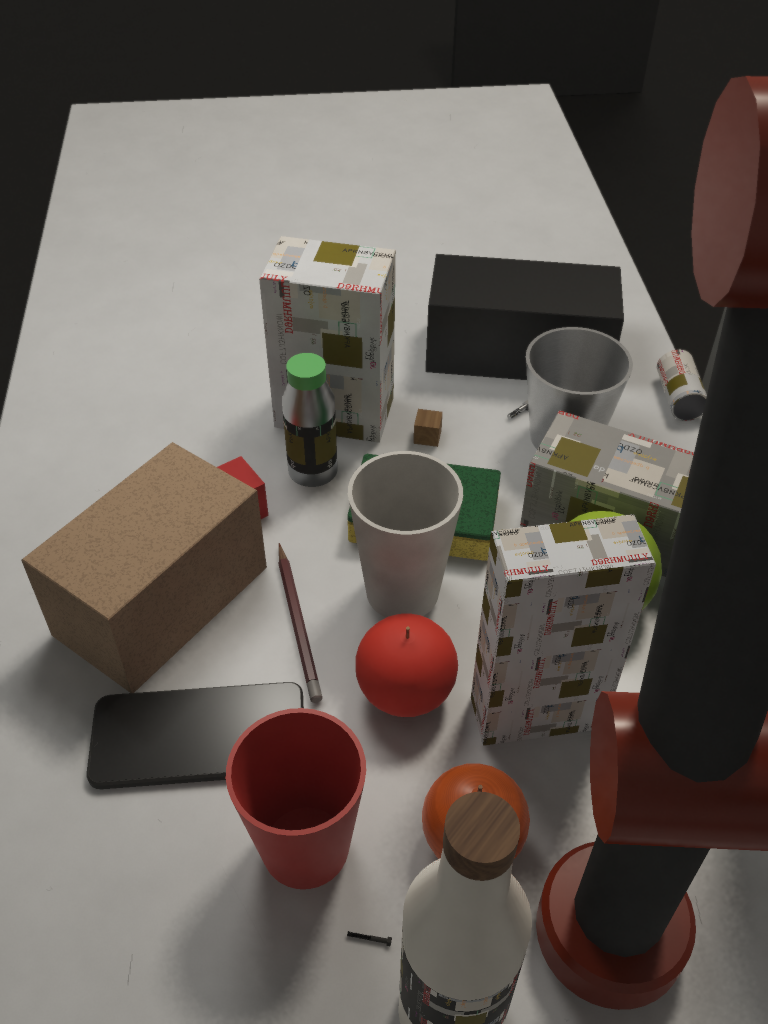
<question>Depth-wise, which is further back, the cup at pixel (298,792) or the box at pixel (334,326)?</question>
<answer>the box</answer>
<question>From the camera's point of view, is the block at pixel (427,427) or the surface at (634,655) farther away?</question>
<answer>the block at pixel (427,427)</answer>
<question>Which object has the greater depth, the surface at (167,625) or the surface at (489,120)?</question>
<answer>the surface at (489,120)</answer>
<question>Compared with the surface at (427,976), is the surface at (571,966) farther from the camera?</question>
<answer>yes</answer>
